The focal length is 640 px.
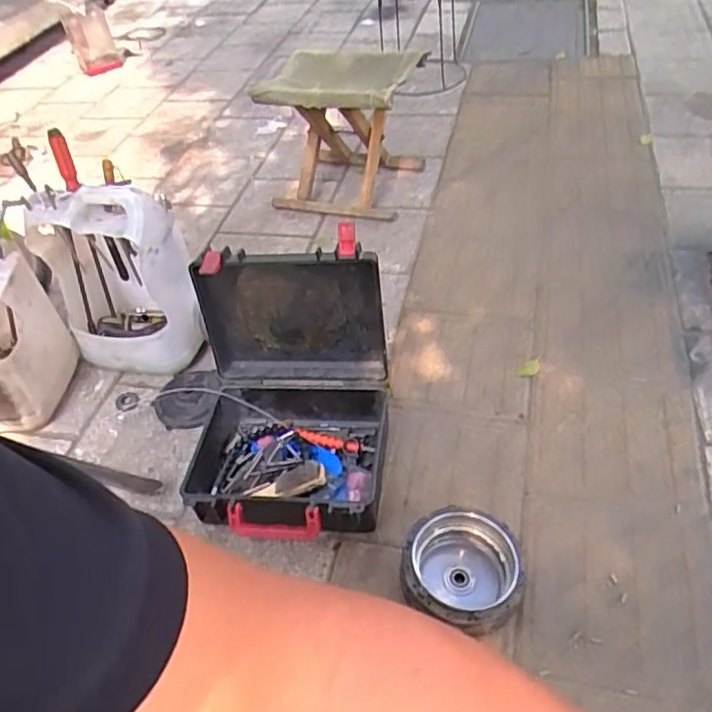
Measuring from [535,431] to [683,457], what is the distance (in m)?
0.212

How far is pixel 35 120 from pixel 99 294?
1085mm

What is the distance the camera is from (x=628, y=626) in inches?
30.68

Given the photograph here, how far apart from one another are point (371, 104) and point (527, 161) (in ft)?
1.548

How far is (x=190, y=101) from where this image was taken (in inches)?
78.58

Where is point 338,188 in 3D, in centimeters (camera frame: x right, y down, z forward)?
(-4.5, -41.9, 159.8)

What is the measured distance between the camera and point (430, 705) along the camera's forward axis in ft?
0.785

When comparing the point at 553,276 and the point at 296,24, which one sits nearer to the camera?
the point at 553,276

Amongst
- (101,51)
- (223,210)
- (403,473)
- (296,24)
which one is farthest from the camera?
(296,24)

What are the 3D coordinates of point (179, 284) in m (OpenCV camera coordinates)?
(-0.312, -0.126, 1.128)

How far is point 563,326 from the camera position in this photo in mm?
1162

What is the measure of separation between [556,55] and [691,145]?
660 mm

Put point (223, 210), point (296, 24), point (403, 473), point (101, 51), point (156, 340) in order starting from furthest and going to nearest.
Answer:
1. point (296, 24)
2. point (101, 51)
3. point (223, 210)
4. point (156, 340)
5. point (403, 473)

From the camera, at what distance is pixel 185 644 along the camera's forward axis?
0.197 m

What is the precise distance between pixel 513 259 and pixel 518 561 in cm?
69.5

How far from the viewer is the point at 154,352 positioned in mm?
1108

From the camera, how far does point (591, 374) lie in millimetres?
1076

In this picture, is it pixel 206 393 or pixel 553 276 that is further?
pixel 553 276

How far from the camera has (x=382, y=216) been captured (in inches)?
57.42

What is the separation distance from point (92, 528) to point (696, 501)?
0.889 m

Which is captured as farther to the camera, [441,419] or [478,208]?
[478,208]

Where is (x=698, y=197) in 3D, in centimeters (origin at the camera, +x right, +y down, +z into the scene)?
(75.3, -34.9, 140.0)

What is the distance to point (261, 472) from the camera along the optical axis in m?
0.955
